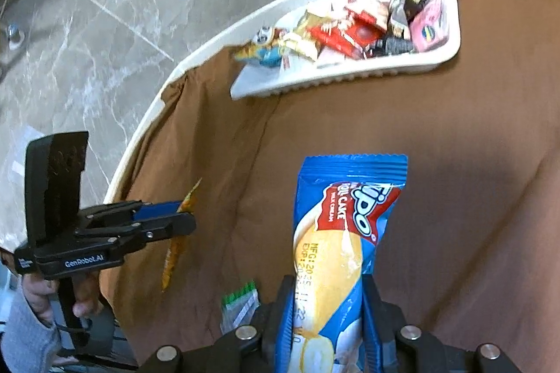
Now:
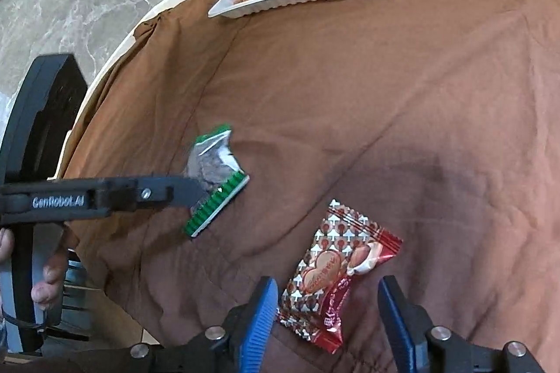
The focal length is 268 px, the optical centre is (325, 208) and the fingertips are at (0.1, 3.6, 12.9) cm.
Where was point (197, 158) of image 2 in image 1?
[231, 324]
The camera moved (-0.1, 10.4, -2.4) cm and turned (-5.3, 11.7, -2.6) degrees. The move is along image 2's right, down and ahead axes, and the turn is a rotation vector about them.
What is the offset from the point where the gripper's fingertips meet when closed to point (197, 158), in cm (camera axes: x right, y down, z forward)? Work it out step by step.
Same point in image 1: (231, 324)
Lens distortion: too large to triangulate
Depth: about 18.8 cm
Right of the camera: about -9.9 cm
Down from the camera: about -3.9 cm
From the fingertips = (right, down, depth) - fingertips = (-9.9, -3.9, 18.8) - (0.1, 3.6, 12.9) = (-10.0, -7.5, 5.9) cm
Between the fingers? no
